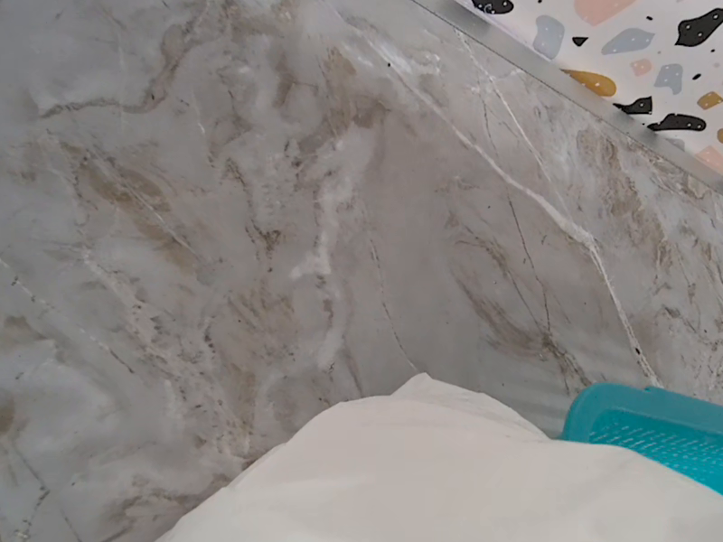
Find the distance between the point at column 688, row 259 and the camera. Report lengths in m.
About 0.541 m.
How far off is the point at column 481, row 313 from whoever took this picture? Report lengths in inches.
About 15.4 in.
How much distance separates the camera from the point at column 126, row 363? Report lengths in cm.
About 27.7 cm.
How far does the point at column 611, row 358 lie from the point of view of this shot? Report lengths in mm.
About 447 mm.
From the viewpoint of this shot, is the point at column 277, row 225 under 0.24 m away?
Nope.
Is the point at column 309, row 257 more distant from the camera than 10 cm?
Yep.
